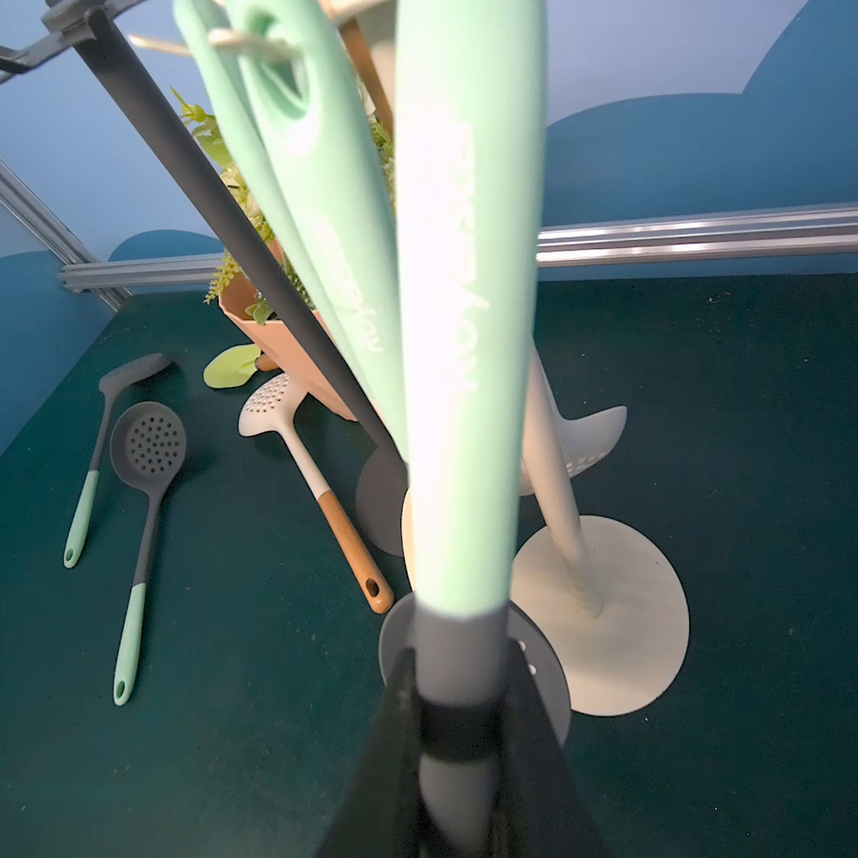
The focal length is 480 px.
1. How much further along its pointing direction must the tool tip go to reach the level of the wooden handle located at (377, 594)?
About 257mm along the axis.
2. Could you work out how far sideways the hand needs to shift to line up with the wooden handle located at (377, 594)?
It comes to 58mm left.
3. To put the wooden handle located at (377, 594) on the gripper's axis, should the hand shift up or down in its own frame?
The gripper should go down.
